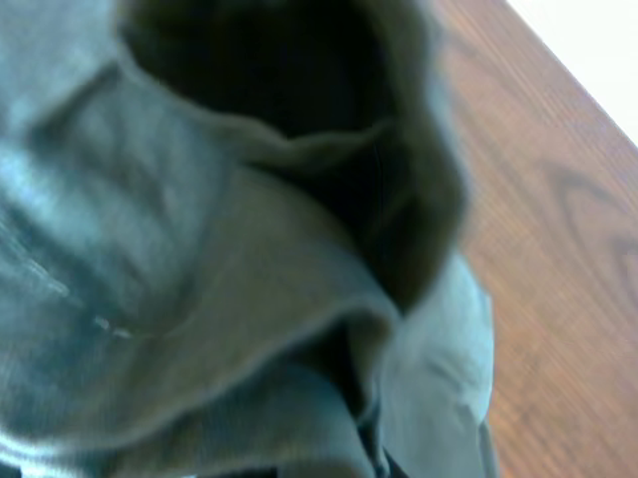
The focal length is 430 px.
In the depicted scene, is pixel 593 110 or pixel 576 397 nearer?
pixel 576 397

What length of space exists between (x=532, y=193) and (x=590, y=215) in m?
0.066

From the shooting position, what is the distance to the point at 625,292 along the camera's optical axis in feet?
1.314

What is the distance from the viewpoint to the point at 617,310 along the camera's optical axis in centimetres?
39.5

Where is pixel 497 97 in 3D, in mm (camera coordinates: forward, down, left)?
(383, -123, -154)

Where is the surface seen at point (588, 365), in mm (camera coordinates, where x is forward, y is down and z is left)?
(376, 107, -226)

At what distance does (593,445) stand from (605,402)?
37mm

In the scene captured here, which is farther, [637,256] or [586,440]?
[637,256]

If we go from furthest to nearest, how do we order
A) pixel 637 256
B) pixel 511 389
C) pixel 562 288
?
pixel 637 256 > pixel 562 288 > pixel 511 389

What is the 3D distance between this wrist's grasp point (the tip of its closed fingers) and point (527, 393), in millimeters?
321

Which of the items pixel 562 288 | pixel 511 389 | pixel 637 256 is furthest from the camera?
pixel 637 256

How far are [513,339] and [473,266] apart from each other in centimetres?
6.7

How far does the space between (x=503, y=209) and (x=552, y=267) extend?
0.220 ft

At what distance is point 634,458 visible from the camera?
37.8cm

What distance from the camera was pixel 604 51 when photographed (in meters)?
0.389

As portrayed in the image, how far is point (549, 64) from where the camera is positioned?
0.408 metres

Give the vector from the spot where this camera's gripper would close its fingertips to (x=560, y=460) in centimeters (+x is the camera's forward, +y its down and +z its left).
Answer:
(25.9, 14.2, -19.9)

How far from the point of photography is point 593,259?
39.4cm

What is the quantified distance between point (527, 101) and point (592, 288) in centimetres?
17.4

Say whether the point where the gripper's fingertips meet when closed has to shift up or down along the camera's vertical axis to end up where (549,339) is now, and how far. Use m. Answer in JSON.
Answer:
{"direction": "down", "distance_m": 0.049}

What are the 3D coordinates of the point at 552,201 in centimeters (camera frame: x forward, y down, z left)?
(38.7, -3.3, -20.2)

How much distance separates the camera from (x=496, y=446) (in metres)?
0.335

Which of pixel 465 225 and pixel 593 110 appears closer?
pixel 465 225

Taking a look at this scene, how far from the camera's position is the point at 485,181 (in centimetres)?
36.6

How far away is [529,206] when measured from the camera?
37.8 cm

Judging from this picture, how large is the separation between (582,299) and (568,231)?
0.195ft
